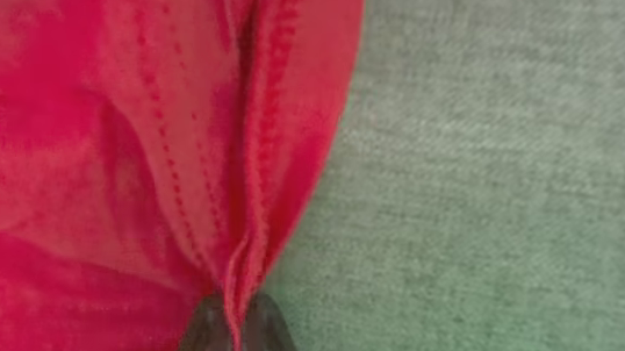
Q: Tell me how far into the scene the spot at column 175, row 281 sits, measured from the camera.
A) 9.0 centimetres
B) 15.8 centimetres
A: A
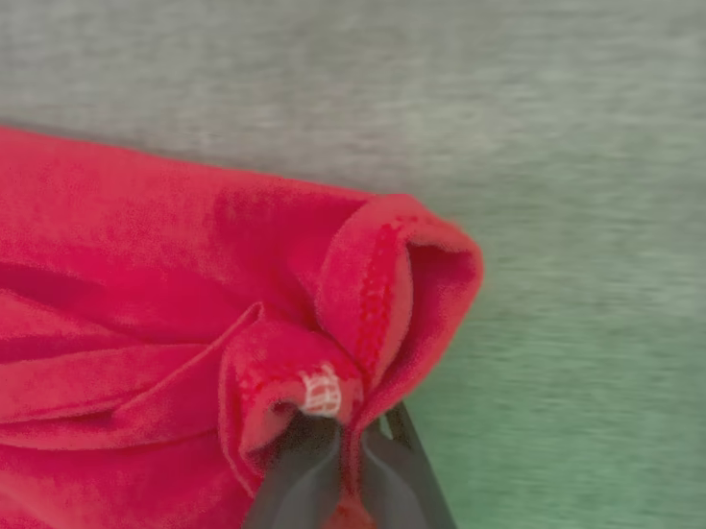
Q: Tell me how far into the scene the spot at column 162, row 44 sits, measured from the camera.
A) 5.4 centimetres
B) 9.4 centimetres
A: B
